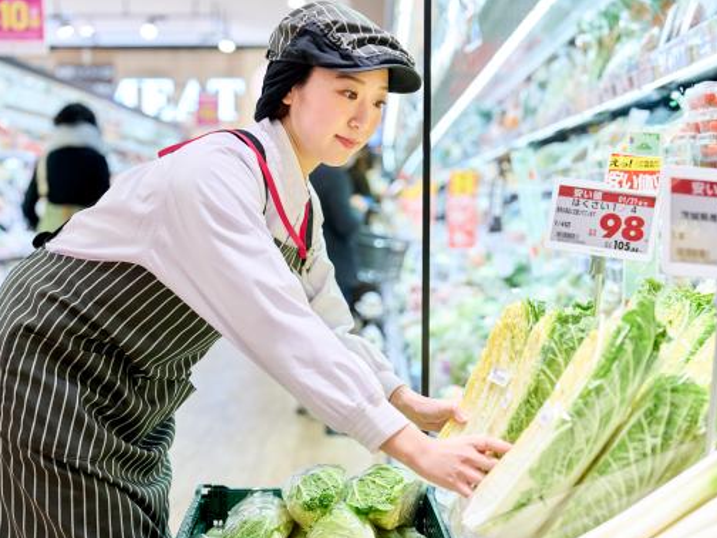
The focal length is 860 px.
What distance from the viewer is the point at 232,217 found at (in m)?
1.33

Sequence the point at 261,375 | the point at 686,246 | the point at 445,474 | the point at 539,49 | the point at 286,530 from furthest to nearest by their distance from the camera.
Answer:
the point at 261,375 → the point at 539,49 → the point at 286,530 → the point at 445,474 → the point at 686,246

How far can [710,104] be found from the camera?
66.1 inches

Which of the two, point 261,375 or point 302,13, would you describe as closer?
point 302,13

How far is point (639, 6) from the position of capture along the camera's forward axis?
2.70 metres

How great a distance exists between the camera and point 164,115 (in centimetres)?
1694

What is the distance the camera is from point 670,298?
4.05ft

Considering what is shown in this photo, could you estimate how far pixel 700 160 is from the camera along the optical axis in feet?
5.49

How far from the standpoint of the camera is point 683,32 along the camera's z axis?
2.13m

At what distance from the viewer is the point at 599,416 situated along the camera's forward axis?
3.09ft

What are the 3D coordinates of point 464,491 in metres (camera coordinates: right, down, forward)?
(0.14, 0.28, 1.10)

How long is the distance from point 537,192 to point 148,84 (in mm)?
14619

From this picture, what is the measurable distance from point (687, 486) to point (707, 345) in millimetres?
195

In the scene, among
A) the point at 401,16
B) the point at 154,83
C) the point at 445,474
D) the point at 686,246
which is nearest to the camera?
the point at 686,246

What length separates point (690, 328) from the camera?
1115 mm

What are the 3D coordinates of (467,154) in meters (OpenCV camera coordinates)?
(0.67, -0.70, 5.29)

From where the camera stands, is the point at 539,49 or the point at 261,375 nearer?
the point at 539,49

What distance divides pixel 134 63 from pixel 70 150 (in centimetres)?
1248

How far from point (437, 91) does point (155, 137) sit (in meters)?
10.2

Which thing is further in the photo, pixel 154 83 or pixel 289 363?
pixel 154 83

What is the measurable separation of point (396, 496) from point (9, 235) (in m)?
6.40

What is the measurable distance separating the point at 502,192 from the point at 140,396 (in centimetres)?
302

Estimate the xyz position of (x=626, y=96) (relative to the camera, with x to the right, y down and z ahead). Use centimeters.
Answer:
(76, -49, 246)
